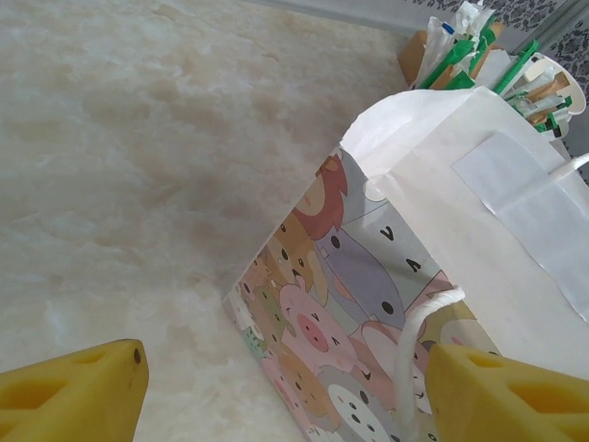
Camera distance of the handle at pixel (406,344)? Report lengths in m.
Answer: 0.107 m
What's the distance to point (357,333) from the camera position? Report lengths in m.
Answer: 0.192 m
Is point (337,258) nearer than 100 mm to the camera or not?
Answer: no
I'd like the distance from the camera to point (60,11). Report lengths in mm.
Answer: 453 mm
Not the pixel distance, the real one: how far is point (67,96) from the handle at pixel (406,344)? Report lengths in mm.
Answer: 446 mm
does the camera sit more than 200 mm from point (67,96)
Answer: yes
